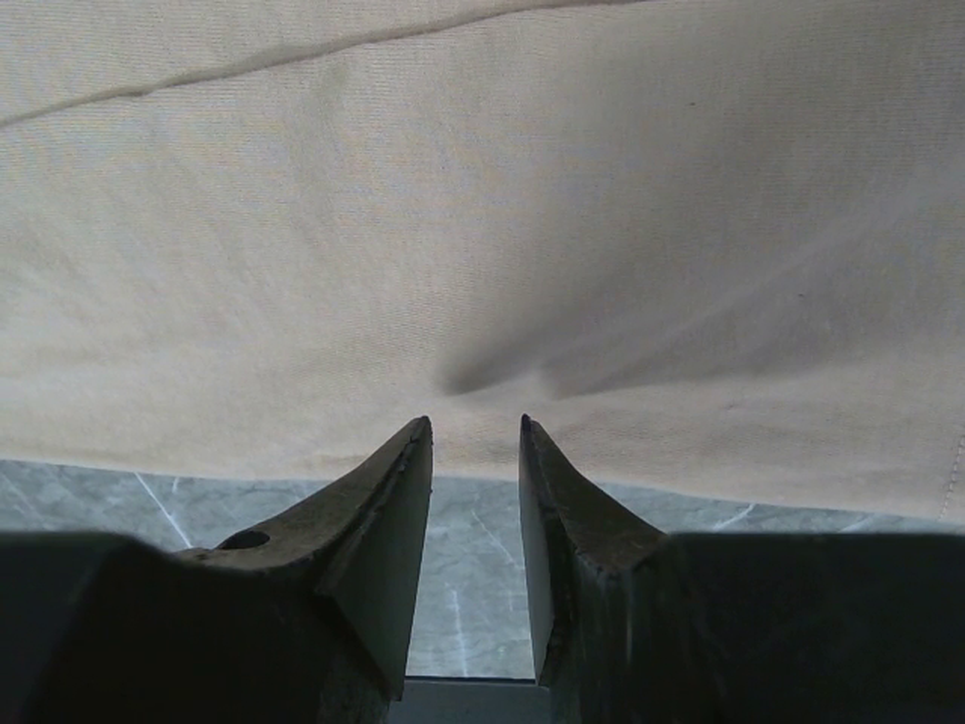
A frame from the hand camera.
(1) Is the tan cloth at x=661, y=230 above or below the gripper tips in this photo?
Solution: Above
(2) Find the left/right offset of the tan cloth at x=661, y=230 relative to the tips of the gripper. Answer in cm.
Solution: Right by 4.0 centimetres
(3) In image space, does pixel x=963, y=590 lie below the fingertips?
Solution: Yes
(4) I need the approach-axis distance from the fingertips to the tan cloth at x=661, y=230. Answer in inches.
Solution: About 0.8 inches
